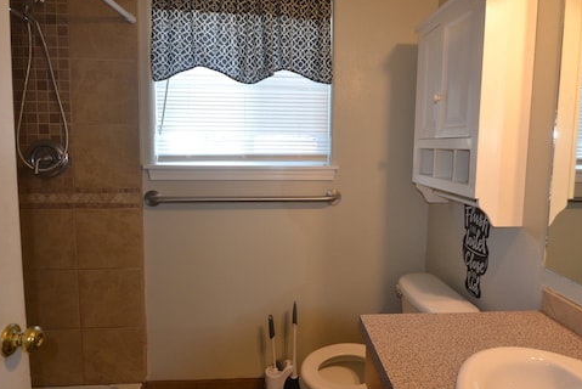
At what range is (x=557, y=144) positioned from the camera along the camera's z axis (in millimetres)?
952

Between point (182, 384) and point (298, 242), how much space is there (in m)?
0.98

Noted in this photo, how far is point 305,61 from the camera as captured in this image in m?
1.73

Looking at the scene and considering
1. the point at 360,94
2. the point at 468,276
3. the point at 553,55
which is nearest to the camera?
the point at 553,55

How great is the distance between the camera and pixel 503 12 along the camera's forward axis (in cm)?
100

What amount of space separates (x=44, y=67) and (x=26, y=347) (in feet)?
4.76

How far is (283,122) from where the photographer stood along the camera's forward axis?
5.95 ft

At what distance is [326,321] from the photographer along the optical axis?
76.6 inches

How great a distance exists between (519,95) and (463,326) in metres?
0.74

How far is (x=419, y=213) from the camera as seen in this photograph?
1877 mm

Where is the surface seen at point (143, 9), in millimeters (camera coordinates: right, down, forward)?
(-711, -907, 1688)

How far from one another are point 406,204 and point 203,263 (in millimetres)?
1131

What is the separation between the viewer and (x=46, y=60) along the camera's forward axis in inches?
66.7

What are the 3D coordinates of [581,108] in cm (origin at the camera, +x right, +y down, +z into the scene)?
(79, -23, 88)

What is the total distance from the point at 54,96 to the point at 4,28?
1134 millimetres

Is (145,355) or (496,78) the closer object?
(496,78)

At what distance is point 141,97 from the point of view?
1.75 metres

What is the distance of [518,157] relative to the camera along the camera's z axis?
1086mm

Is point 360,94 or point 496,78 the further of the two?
point 360,94

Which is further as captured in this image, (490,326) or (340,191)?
(340,191)

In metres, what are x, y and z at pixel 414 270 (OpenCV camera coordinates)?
(0.70, 0.42, 1.92)

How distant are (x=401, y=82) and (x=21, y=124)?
6.25 ft

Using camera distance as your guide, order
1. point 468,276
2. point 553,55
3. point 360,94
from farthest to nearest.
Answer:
1. point 360,94
2. point 468,276
3. point 553,55
